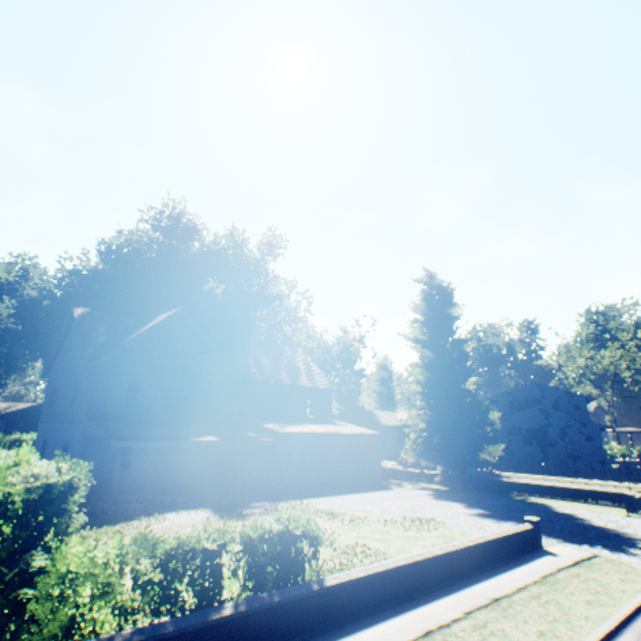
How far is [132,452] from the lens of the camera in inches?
1023

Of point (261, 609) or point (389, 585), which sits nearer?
point (261, 609)

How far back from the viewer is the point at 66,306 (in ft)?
136

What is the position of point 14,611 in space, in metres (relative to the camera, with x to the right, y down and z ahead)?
(-4.56, 4.30, 6.54)

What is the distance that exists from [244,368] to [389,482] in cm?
1380

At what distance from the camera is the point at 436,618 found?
9620 millimetres

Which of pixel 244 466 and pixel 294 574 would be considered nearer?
pixel 294 574

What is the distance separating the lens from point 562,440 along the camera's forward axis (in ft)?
159

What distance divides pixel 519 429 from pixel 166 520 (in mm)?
42523

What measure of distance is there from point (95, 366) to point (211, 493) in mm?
9953

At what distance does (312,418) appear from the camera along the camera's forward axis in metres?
36.1

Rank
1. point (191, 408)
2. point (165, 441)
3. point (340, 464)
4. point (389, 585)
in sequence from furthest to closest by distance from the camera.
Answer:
point (340, 464), point (191, 408), point (165, 441), point (389, 585)

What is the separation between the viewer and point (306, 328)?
165 ft

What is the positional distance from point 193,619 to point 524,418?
4950 cm

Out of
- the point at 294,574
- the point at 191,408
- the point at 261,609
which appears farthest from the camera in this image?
the point at 191,408

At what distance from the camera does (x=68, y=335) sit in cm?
3028

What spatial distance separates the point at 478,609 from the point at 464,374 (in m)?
24.2

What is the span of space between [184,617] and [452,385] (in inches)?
1104

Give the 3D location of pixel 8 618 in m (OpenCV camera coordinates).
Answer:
(-4.73, 4.49, 6.66)

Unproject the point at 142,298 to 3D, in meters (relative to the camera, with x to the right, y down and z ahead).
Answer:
(-17.30, -2.11, 40.80)

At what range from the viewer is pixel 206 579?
809cm

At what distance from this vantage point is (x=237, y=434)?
26.6 metres

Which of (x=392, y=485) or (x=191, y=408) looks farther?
(x=392, y=485)
